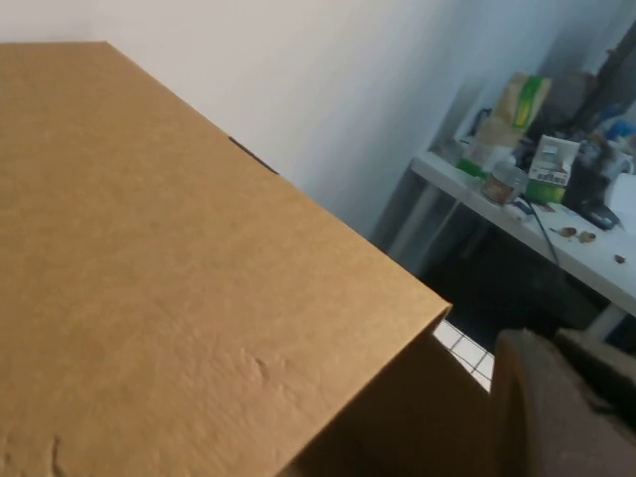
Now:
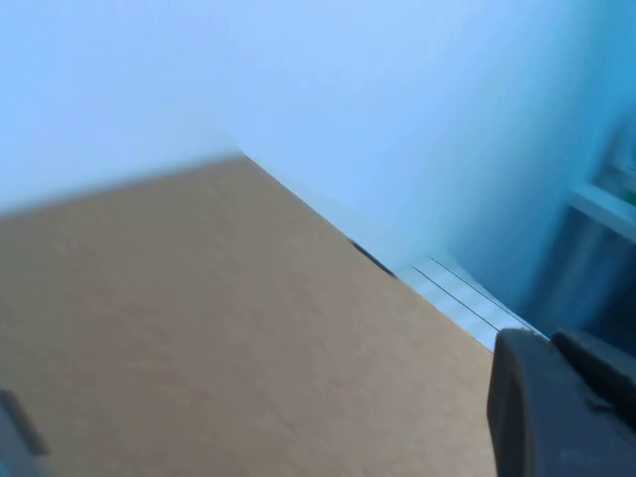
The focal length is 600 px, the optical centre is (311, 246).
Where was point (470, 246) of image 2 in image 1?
[324, 197]
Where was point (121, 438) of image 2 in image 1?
out of view
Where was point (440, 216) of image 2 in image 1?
[299, 158]
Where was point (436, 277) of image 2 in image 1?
hidden
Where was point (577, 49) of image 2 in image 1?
[432, 5]
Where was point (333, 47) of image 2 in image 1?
out of view
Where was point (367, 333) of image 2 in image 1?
[250, 221]
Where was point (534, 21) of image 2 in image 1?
out of view
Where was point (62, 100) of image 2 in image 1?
out of view
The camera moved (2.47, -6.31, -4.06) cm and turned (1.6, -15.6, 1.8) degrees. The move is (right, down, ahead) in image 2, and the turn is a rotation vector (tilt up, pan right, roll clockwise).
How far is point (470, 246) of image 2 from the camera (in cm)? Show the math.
In image 1: (324, 197)
Lens distortion: small
With the camera's turn undone = (324, 197) rotated by (-1.6, 15.6, -1.8) degrees = (491, 209)
Parallax in y = 209 - 246 = -37 px
Pixels from centre = 209 - 246 = -37 px
Depth = (focal length × move down - pixels from centre × move ahead) / parallax = (600 × (-6.31) - (-37) × (-4.06)) / (-37) = (-3786 - 150.22) / (-37) = -3936.22 / (-37) = 106.4 cm
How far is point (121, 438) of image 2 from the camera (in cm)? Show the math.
In image 1: out of view, so can't triangulate
Depth by eye ≈ 31.2 cm
